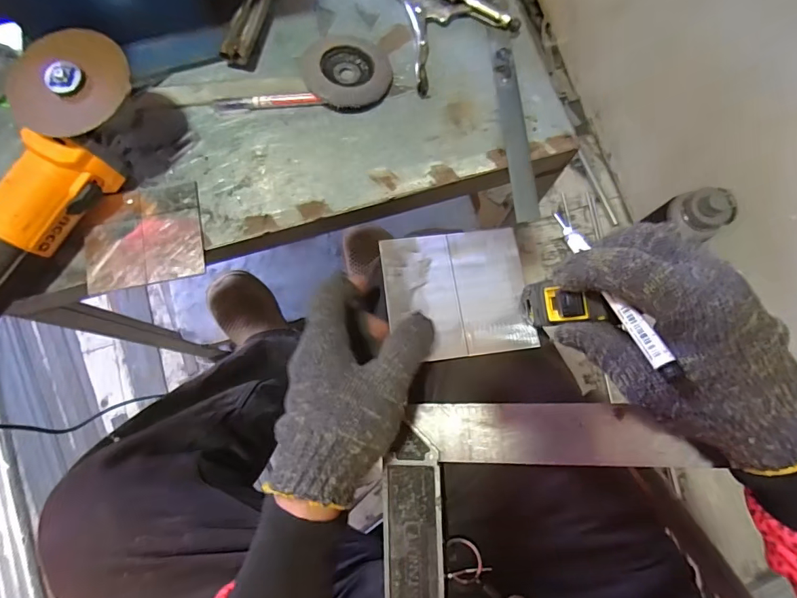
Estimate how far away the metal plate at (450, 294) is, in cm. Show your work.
Edges: (385, 302), (524, 284)
Real size across the line of sight ≈ 11.1 cm
Size in the image = √((524 - 385)² + (302 - 284)²) = 140 px
Focal length ≈ 430 px
Distance = focal length · real size / size in the image = 430 · 11.1 / 140 = 34.1 cm
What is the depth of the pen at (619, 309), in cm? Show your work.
Edges: (554, 217), (679, 378)
Real size across the line of sight ≈ 12.4 cm
Size in the image = √((679 - 554)² + (378 - 217)²) = 204 px
Distance = focal length · real size / size in the image = 430 · 12.4 / 204 = 26.1 cm
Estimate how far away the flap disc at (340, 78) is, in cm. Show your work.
Edges: (300, 73), (393, 73)
Real size across the line of sight ≈ 9.9 cm
Size in the image = 393 - 300 = 93 px
Distance = focal length · real size / size in the image = 430 · 9.9 / 93 = 45.8 cm
